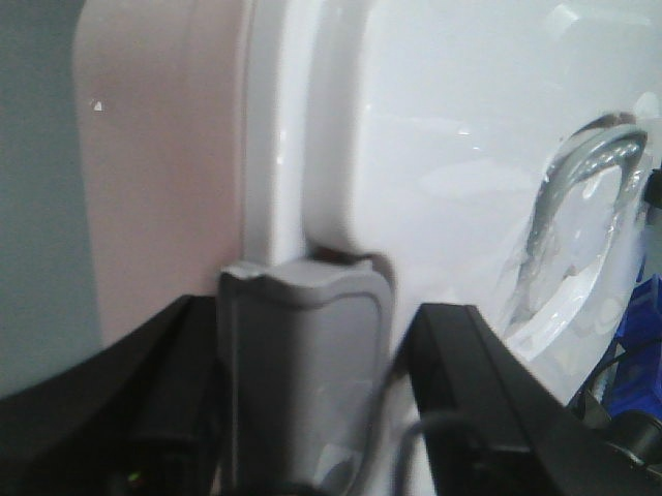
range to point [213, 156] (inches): 3.6
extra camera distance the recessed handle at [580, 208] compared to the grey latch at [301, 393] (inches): 4.2
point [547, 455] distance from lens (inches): 2.5
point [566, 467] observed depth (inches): 2.4
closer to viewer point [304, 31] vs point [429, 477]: point [304, 31]
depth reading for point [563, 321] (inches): 9.5
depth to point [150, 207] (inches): 4.3
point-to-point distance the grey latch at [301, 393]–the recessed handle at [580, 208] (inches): 6.1
